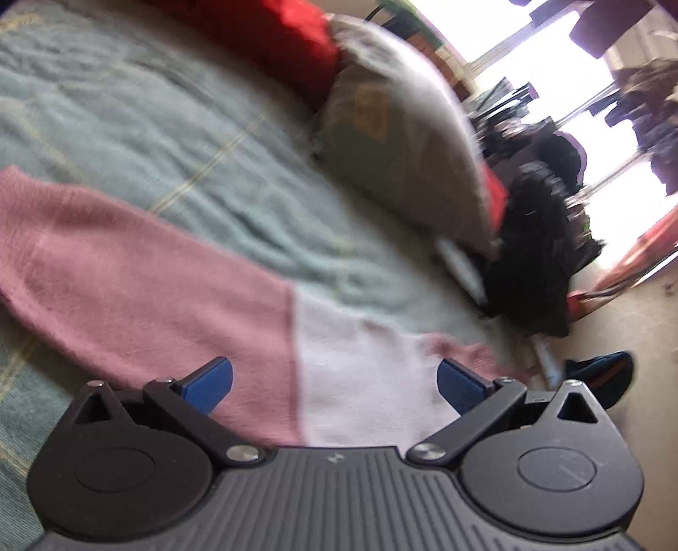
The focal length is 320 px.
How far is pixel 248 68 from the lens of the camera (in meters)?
0.419

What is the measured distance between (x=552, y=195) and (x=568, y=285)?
23.2cm

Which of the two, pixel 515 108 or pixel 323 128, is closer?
pixel 323 128

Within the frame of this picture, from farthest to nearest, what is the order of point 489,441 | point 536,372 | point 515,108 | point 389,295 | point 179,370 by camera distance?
1. point 515,108
2. point 536,372
3. point 389,295
4. point 179,370
5. point 489,441

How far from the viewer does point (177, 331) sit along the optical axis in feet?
0.482

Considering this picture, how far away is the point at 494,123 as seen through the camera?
151.0 centimetres

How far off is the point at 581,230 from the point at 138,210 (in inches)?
91.79

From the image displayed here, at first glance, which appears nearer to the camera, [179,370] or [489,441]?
[489,441]

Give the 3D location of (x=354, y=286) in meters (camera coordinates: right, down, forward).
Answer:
(0.019, 0.000, 0.311)

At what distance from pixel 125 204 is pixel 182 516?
0.591 feet

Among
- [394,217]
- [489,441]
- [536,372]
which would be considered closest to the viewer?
[489,441]

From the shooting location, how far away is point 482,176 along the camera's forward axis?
1.948 feet

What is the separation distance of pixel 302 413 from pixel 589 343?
223.4cm

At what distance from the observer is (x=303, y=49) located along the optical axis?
432mm

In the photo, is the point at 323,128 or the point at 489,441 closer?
the point at 489,441

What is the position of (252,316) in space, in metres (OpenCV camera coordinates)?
(-0.052, 0.019, 0.191)

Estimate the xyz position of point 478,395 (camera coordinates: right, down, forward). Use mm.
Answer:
(49, 38, 96)

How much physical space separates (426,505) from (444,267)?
1.763ft

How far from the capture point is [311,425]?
0.179m

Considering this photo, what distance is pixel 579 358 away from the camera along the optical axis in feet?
5.197

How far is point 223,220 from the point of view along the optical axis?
0.744 ft

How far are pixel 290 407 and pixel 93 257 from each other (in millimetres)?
141

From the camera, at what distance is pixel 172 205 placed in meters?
0.195
